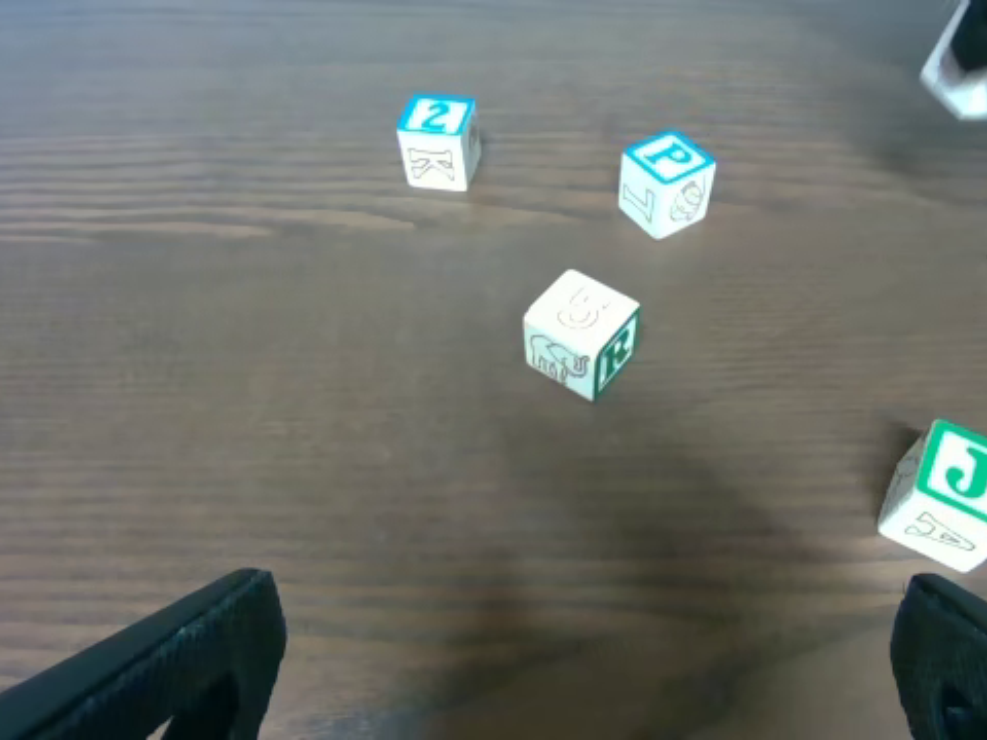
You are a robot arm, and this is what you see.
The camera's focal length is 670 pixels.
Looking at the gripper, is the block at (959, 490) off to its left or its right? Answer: right
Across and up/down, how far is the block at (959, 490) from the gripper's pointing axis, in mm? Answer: right by 110 mm and down by 44 mm
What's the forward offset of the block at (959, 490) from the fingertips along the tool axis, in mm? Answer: around 88 mm
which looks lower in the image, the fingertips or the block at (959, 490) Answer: the fingertips
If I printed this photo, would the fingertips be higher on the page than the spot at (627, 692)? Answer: yes
